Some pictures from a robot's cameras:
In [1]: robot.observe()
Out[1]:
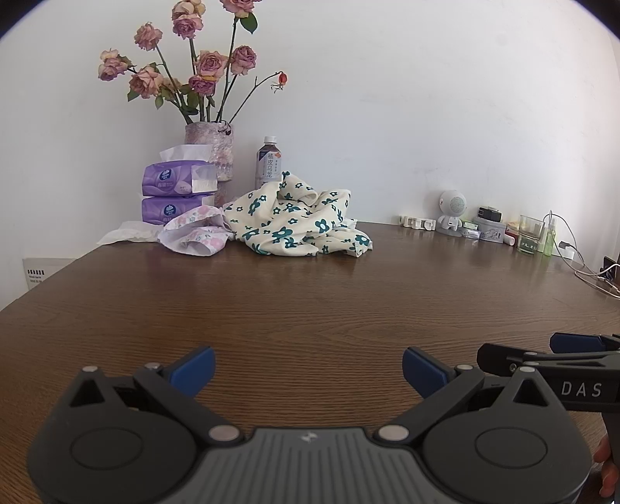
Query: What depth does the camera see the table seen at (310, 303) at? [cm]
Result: Roughly 29.2 centimetres.
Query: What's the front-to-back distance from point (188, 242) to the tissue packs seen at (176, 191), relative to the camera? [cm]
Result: Roughly 8.1 centimetres.
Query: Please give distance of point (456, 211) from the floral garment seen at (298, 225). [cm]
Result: Roughly 55.3 centimetres.
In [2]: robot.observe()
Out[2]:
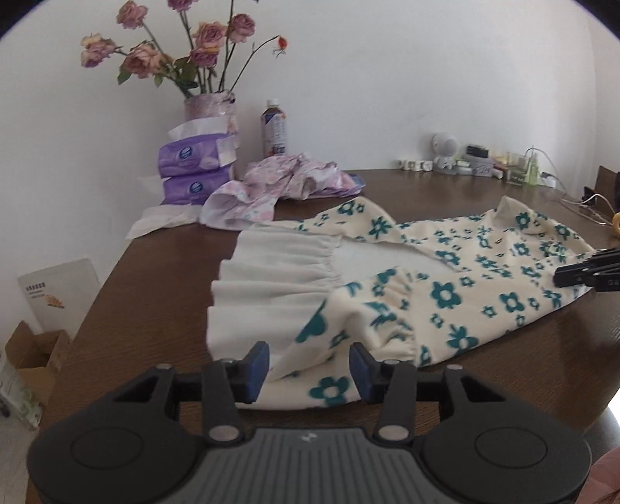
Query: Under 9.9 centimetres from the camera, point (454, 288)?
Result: No.
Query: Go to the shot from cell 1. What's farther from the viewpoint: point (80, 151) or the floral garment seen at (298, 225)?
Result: Point (80, 151).
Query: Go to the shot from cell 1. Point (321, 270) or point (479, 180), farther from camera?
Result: Point (479, 180).
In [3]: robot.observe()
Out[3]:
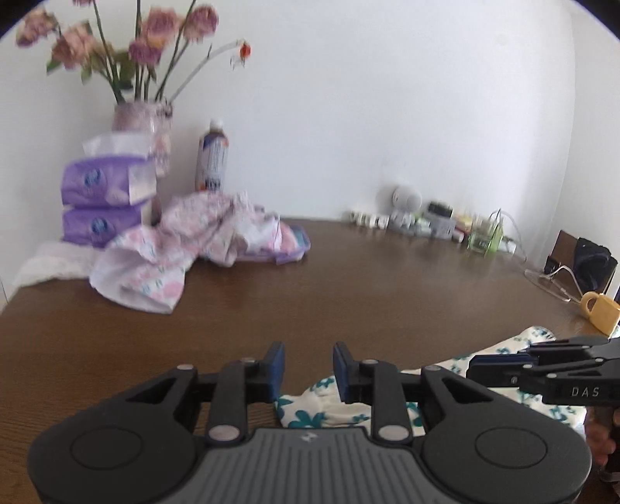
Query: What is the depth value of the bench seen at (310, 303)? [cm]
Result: Roughly 35.1 centimetres.
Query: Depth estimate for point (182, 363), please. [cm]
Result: Roughly 22.2 centimetres.
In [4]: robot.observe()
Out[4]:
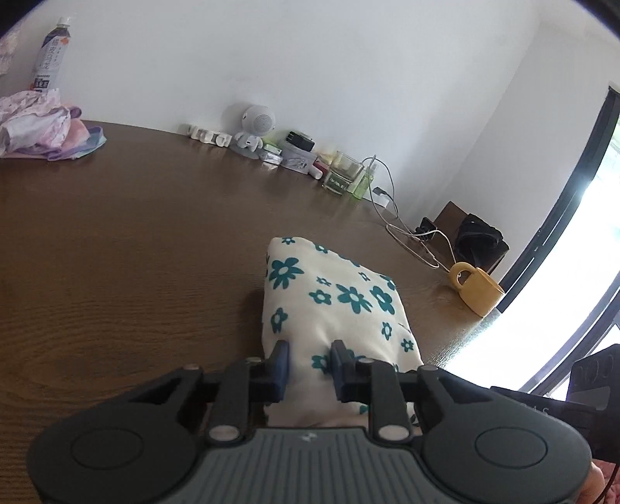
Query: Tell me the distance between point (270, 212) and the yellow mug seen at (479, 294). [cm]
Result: Roughly 48.0 centimetres.
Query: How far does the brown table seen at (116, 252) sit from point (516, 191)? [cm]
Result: Roughly 173.9 centimetres.
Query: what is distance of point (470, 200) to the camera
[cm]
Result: Roughly 141.8 centimetres.
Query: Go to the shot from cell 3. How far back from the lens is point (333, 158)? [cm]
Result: Roughly 68.0 centimetres.
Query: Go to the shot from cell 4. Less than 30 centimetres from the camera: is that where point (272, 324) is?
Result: Yes.
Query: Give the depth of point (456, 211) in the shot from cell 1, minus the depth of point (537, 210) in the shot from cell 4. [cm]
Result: -43.1 centimetres.
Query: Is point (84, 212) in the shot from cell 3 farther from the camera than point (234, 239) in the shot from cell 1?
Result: No.
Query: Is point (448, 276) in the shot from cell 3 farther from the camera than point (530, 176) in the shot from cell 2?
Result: No.
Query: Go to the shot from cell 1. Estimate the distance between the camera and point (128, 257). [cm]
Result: Roughly 37.6 centimetres.
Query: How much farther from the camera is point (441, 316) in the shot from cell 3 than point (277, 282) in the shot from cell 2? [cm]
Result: 9.6 centimetres.
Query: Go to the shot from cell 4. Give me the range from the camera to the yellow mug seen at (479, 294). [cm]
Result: Roughly 56.5 centimetres.
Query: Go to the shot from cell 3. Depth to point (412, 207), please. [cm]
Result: Roughly 76.0 centimetres.
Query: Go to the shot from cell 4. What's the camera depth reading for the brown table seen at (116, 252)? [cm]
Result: Roughly 19.7 centimetres.
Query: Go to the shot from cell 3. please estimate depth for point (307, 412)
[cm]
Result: Roughly 17.7 centimetres.
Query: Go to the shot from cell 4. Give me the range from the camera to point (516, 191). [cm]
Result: Roughly 123.8 centimetres.
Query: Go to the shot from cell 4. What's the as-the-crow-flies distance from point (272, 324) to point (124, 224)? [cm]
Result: Roughly 18.4 centimetres.
